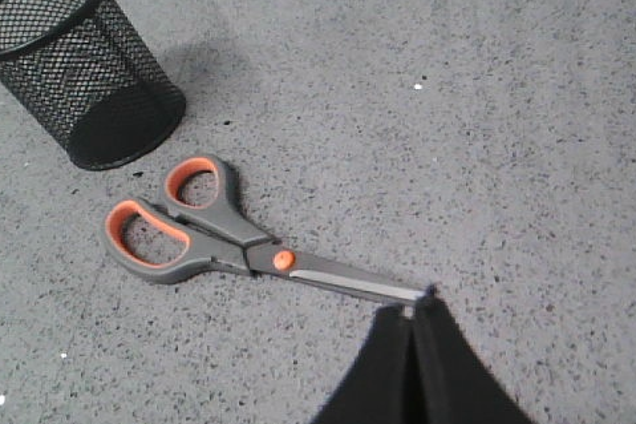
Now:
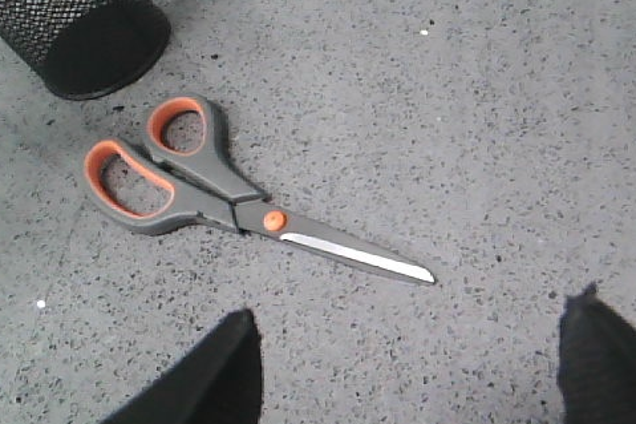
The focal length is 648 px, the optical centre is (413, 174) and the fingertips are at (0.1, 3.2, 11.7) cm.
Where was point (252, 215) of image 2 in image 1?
[263, 257]
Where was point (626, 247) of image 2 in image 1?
[616, 259]
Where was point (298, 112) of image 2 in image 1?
[303, 164]
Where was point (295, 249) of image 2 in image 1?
[304, 285]
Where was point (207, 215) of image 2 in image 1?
[220, 260]
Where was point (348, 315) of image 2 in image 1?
[356, 342]
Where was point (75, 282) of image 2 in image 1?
[95, 333]
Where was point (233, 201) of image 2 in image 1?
[244, 245]
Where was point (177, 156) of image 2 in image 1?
[192, 209]
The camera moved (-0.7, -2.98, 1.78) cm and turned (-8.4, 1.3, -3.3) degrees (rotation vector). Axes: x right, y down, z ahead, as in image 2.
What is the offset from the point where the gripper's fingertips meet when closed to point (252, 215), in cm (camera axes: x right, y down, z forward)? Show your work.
In image 1: (263, 257)
Lens distortion: small
Corrected for the turn = (263, 257) rotated by (8.4, -1.3, 3.3) degrees = (247, 153)
Shift in y = 153 − 215 = -62 px
Pixels from centre = 153 − 174 = -21 px
Depth = (focal length × move down − pixels from centre × move ahead) ÷ shift = (648 × (-2.98) − (-21) × 1.78) ÷ (-62) = (-1931.04 − (-37.38)) ÷ (-62) = -1893.66 ÷ (-62) = 30.5 cm
Right of the camera = (x − centre x) × depth ÷ focal length = (252 − 413) × 30.5 ÷ 648 = -7.6 cm
Down from the camera = (y − centre y) × depth ÷ focal length = (215 − 174) × 30.5 ÷ 648 = 1.9 cm
Offset = (right, down, depth) − fingertips = (-7.6, 1.9, 30.5) − (0.1, 3.2, 11.7) = (-7.7, -1.3, 18.8) cm
Between the fingers? no
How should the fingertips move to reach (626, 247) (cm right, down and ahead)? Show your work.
In image 1: (616, 259)
Lens distortion: small
Corrected for the turn = (616, 259) rotated by (8.4, -1.3, 3.3) degrees = (596, 174)
Shift in y = 174 − 247 = -73 px
Pixels from centre = 174 − 174 = 0 px
Depth = (focal length × move down − pixels from centre × move ahead) ÷ shift = (648 × (-2.98) − 0 × 1.78) ÷ (-73) = (-1931.04 − 0) ÷ (-73) = -1931.04 ÷ (-73) = 26.5 cm
Right of the camera = (x − centre x) × depth ÷ focal length = (626 − 413) × 26.5 ÷ 648 = 8.7 cm
Down from the camera = (y − centre y) × depth ÷ focal length = (247 − 174) × 26.5 ÷ 648 = 3.0 cm
Offset = (right, down, depth) − fingertips = (8.7, 3.0, 26.5) − (0.1, 3.2, 11.7) = (8.6, -0.2, 14.8) cm
Between the fingers? no
